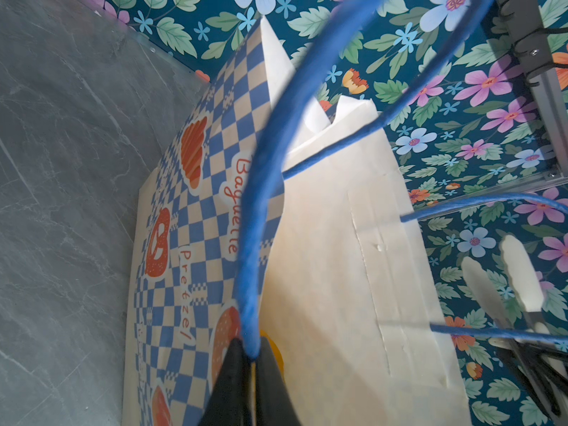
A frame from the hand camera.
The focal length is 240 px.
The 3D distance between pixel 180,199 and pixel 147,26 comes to 42.5 cm.
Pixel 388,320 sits 19.8 cm from the camera.
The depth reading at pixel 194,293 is 12.3 cm.
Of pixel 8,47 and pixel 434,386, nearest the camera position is pixel 434,386.
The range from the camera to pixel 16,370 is 19.7 cm.
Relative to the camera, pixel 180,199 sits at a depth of 15.0 cm.
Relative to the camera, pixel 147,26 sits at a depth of 39.5 cm.
